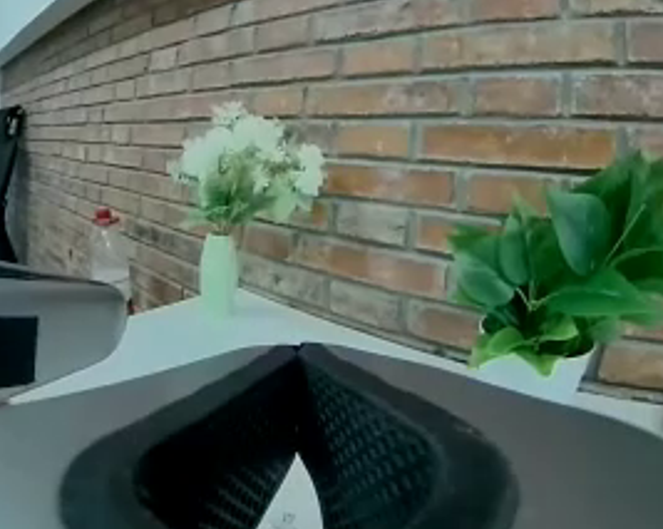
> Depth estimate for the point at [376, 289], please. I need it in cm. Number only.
53.6
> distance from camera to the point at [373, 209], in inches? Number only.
20.1
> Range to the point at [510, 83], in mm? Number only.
381
